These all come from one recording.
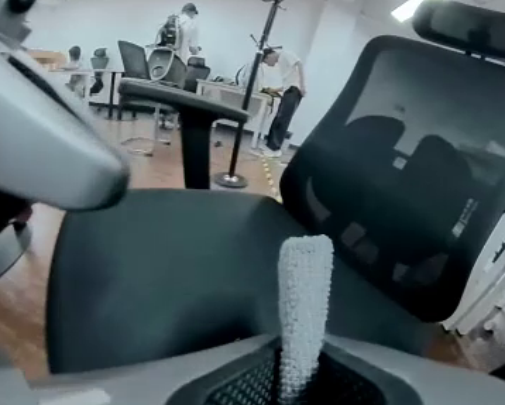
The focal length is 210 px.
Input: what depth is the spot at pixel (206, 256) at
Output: 28.6 cm.
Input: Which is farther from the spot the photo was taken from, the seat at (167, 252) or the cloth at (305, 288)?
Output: The seat.
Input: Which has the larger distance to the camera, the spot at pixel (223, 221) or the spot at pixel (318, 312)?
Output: The spot at pixel (223, 221).
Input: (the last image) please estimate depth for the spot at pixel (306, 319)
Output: 7.7 cm.
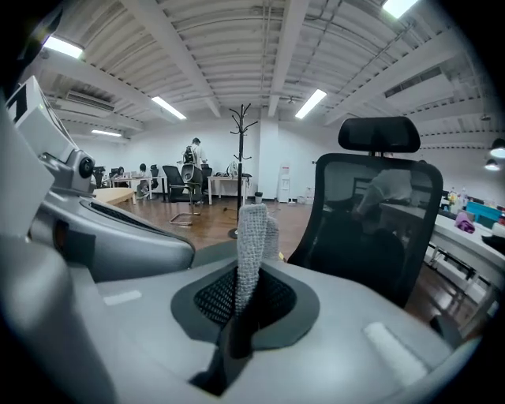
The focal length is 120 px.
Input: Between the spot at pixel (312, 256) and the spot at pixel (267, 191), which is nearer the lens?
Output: The spot at pixel (312, 256).
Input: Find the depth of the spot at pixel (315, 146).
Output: 338.7 cm.
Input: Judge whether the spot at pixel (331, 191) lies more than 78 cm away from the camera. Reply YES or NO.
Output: NO.
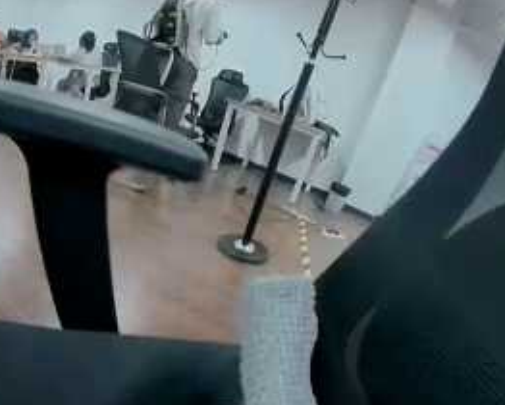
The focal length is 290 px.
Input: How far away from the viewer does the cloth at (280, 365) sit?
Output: 7.9 cm.
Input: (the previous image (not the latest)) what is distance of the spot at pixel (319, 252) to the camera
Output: 37.8 cm.
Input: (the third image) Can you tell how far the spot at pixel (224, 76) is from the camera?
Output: 357.7 cm.
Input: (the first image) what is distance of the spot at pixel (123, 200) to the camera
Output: 33.4 cm.
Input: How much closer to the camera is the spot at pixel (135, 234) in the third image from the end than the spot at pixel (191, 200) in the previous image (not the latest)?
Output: 144.4 cm.
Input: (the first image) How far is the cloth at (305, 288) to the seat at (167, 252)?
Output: 23.0 cm.
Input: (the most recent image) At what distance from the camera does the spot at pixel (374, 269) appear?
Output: 23.0 cm.
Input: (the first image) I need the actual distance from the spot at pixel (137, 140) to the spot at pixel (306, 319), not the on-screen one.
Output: 267.2 cm.
